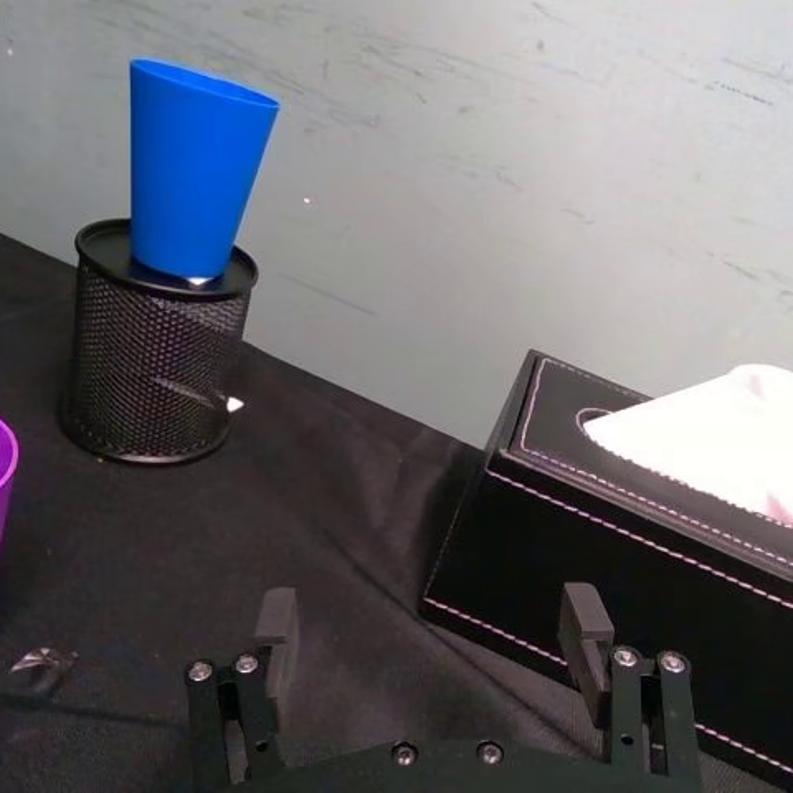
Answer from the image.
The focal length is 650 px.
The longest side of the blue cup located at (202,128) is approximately 9.2 centimeters.
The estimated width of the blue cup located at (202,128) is 5.0 centimeters.
